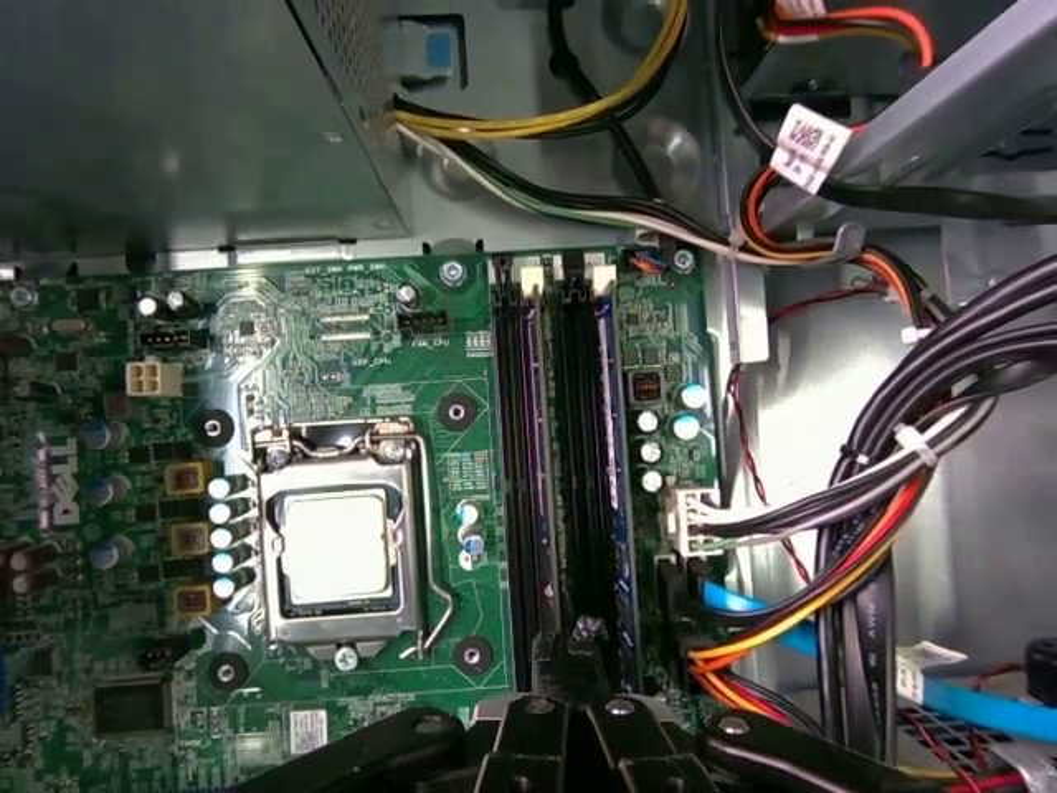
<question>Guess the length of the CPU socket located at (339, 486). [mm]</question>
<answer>66 millimeters or so.</answer>
